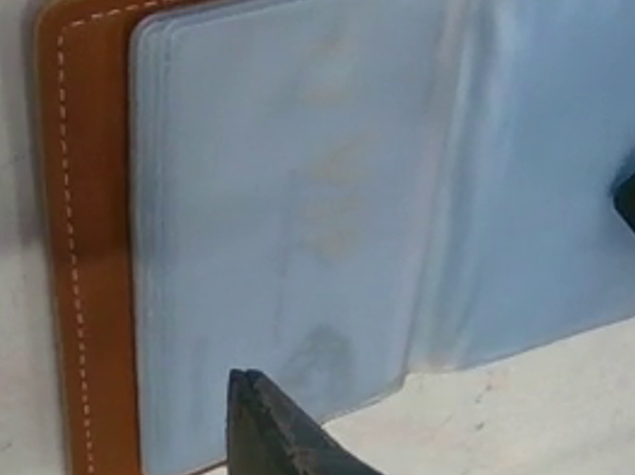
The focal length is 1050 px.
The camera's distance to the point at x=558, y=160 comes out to 0.214 metres.
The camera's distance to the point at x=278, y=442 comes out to 0.109 metres.
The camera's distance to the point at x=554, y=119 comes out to 0.208 metres.
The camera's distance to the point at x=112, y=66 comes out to 0.151 metres.
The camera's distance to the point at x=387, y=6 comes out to 0.175 metres.
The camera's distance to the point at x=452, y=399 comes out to 0.264 metres.
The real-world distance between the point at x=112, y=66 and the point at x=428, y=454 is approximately 0.155 metres.
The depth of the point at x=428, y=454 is 0.271 metres.
